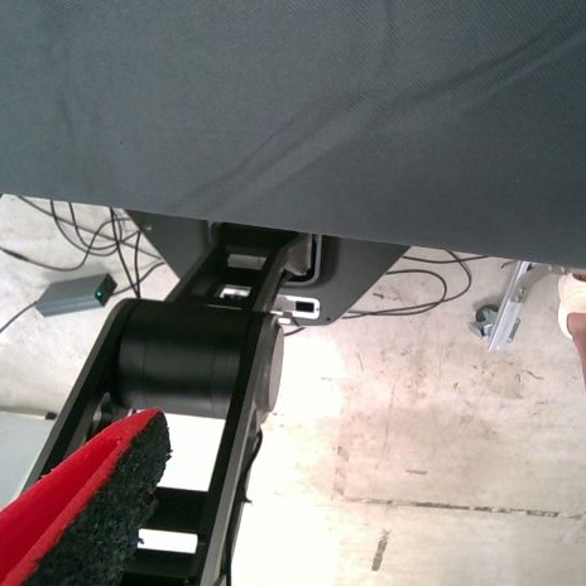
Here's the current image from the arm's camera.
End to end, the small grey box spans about 0.23 meters.
